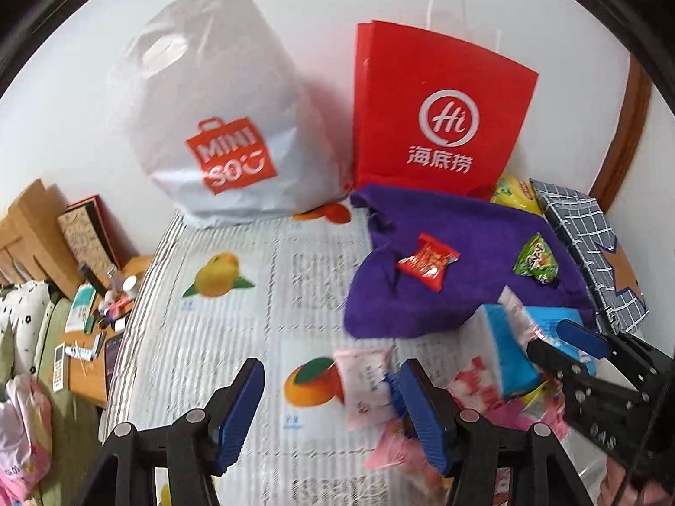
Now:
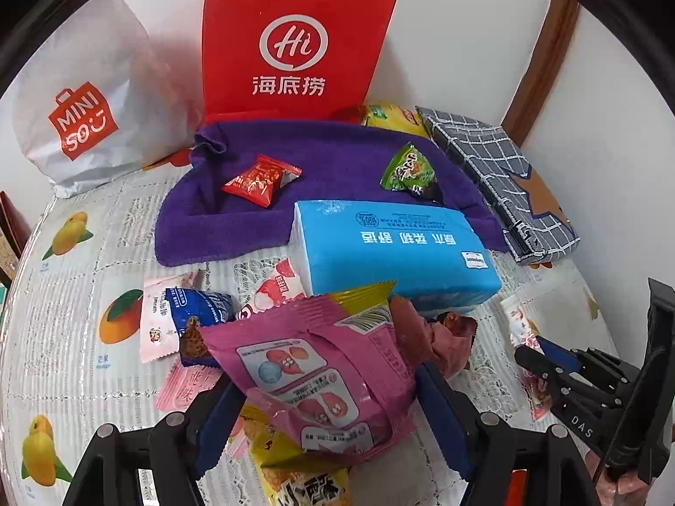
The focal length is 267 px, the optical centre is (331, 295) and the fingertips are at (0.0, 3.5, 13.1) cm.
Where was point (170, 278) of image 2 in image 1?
[365, 352]
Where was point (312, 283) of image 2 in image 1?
[502, 382]
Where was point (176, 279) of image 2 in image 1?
[375, 355]
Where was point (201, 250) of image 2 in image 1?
[392, 330]
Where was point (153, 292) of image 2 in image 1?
[351, 365]
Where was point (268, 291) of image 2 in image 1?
[465, 381]
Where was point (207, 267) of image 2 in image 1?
[394, 344]
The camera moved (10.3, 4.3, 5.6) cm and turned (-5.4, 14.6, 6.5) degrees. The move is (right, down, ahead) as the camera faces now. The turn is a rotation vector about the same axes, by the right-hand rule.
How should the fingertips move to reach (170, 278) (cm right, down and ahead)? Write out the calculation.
In image 1: (365, 352)
Lens distortion: too large to triangulate
Estimated depth: about 18.6 cm
Right of the camera: about -12.9 cm
Down from the camera: about -1.4 cm
Offset = (right, down, depth) - fingertips = (-12.9, -1.4, 18.6) - (0.0, 3.5, 13.1) = (-12.9, -4.9, 5.5) cm
Would closing now pinch that exact spot? no
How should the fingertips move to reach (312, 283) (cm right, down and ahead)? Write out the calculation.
In image 1: (502, 382)
Lens distortion: too large to triangulate
Estimated depth: about 14.9 cm
Right of the camera = (x - centre x) * depth / focal length = (312 - 331) * 14.9 / 267 = -1.1 cm
Down from the camera = (y - centre y) * depth / focal length = (283 - 295) * 14.9 / 267 = -0.7 cm
Offset = (right, down, depth) - fingertips = (-1.1, -0.7, 14.9) - (0.0, 3.5, 13.1) = (-1.1, -4.2, 1.8) cm
Would closing now pinch that exact spot? no
